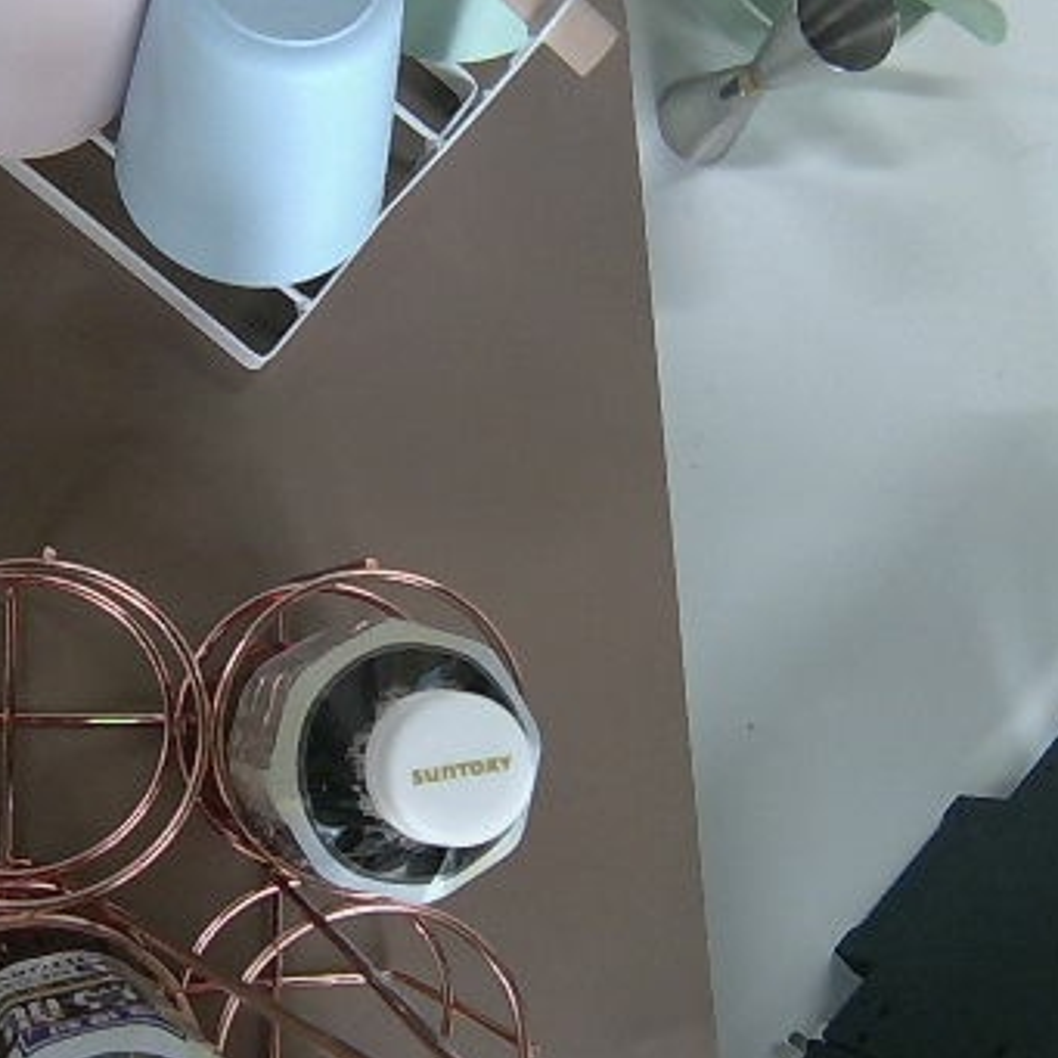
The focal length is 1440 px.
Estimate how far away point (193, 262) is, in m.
0.398
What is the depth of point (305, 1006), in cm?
48.4
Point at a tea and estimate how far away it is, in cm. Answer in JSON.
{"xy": [414, 755], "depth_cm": 27.6}
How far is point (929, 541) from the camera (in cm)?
68.8
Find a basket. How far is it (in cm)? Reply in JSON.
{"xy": [13, 702], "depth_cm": 46.2}
